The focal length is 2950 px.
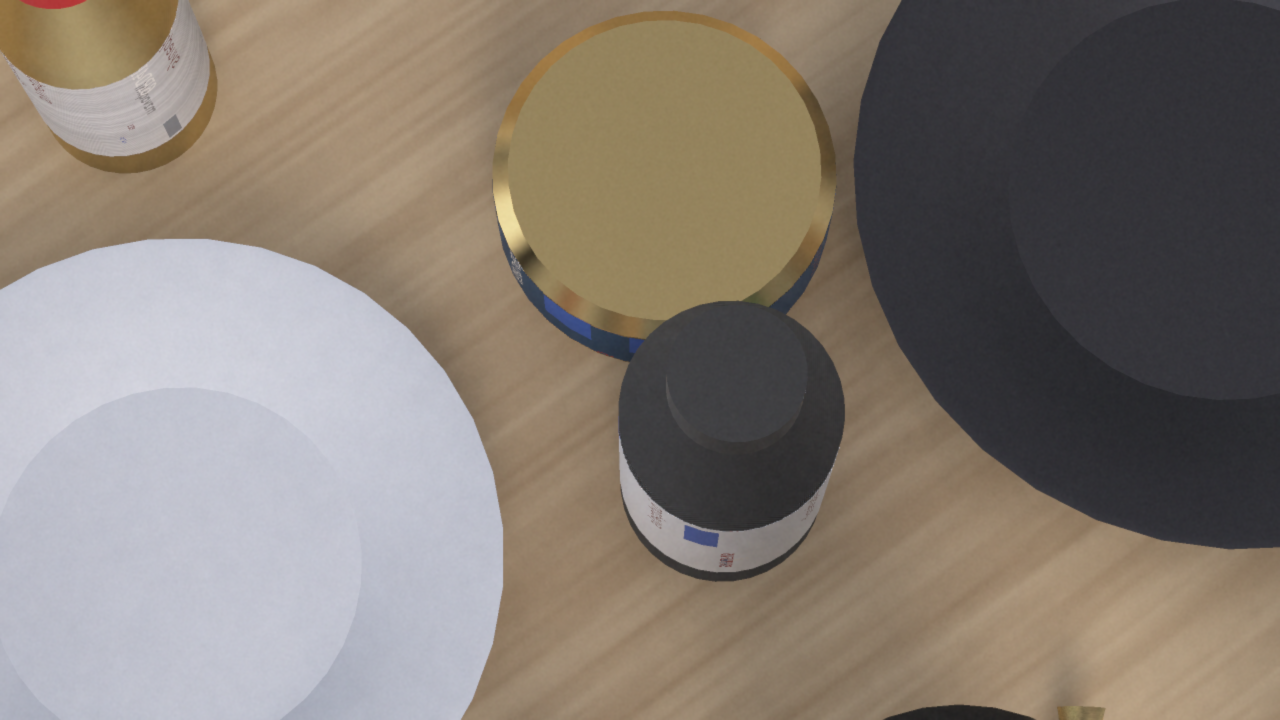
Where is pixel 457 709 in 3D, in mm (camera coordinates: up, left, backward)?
(-84, 44, -713)

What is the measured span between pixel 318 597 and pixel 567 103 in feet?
0.449

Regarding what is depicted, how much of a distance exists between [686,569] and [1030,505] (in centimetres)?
8.9

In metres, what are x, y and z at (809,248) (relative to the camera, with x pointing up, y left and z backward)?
(0.027, -0.041, -0.722)

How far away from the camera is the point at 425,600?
72.3cm

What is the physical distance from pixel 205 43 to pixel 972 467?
22.2cm

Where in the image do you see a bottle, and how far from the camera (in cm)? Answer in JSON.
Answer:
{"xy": [727, 439], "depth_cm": 62.3}

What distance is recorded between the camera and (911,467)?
0.742 meters

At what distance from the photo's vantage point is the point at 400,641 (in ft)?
2.367

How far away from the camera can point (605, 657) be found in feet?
2.398

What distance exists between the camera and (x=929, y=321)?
734mm

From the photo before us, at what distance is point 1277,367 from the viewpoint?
744 millimetres

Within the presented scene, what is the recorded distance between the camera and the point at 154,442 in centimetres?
73.9

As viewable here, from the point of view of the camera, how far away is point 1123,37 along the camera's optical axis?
0.765 metres
